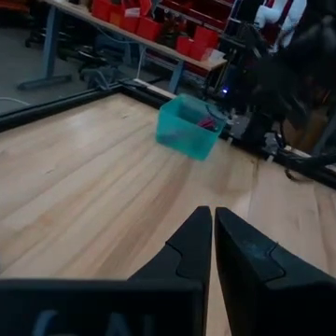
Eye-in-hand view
[request] Does the spot at pixel [100, 193] or the spot at pixel [266, 211] sit farther from the camera? Answer in a sentence.
[reply] As for the spot at pixel [100, 193] and the spot at pixel [266, 211], the farther away is the spot at pixel [266, 211].
[request] Tell me the distance from the viewpoint to the spot at pixel [235, 222]. Answer in a sentence.
[reply] Looking through the camera, the spot at pixel [235, 222] is about 0.089 metres away.
[request] Say which is more distant from the camera: the spot at pixel [64, 83] or the spot at pixel [59, 199]. Answer in a sentence.
[reply] When the spot at pixel [64, 83] and the spot at pixel [59, 199] are compared by camera distance, the farther is the spot at pixel [64, 83].
[request] How far from the camera would you say the spot at pixel [107, 58] is? Answer in a sentence.
[reply] From where the picture was taken, the spot at pixel [107, 58] is about 3.477 metres away.
[request] Straight-line distance, the spot at pixel [107, 58] to the spot at pixel [266, 211]? Answer in a sentence.
[reply] The actual distance between the spot at pixel [107, 58] and the spot at pixel [266, 211] is close to 3.349 metres.
[request] Find the distance between the spot at pixel [254, 79] and the camera. Answer in a sentence.
[reply] Measured from the camera, the spot at pixel [254, 79] is 0.476 metres away.
[request] Length of the straight line joining the spot at pixel [254, 79] and the spot at pixel [100, 193]? Reply in plain English.
[reply] Straight-line distance, the spot at pixel [254, 79] to the spot at pixel [100, 193]: 0.295 metres.
